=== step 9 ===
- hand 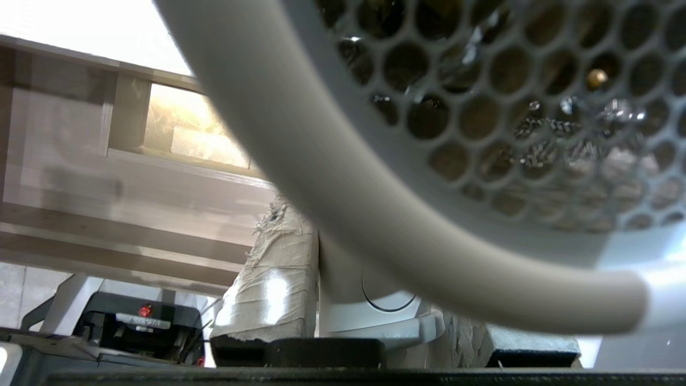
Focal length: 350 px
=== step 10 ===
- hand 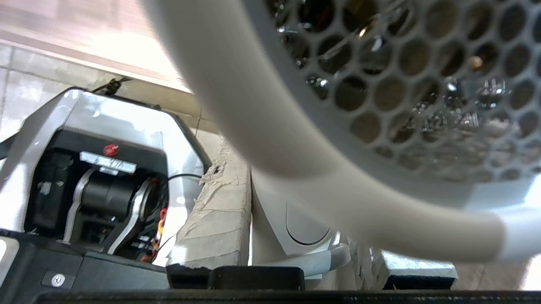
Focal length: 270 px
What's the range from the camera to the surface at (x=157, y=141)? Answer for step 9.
70.7 centimetres
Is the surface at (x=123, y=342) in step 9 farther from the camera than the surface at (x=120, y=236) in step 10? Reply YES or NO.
YES
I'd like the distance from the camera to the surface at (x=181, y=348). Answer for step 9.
86.1 centimetres
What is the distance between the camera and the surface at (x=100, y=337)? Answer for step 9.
83.8 centimetres
